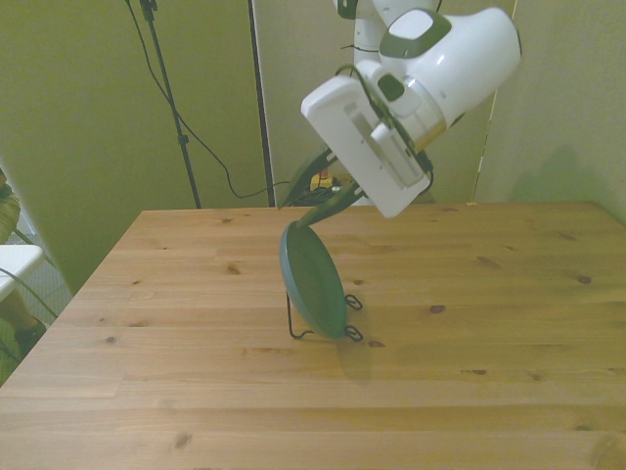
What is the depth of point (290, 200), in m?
0.493
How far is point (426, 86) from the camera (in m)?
0.438
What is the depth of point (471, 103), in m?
0.454
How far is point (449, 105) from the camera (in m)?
0.444
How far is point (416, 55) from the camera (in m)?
0.465
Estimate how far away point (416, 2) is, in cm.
62.7
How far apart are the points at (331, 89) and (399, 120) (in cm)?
8.7
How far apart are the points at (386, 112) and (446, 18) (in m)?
0.155
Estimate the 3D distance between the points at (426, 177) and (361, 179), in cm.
10.3
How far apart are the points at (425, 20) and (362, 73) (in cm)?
11.9
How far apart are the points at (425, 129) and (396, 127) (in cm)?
3.4
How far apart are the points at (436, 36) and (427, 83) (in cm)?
6.7
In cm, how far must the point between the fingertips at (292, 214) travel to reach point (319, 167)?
7.6
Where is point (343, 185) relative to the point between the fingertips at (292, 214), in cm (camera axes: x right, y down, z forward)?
6.8, -3.9, -0.4
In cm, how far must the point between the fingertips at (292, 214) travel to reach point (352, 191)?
8.6
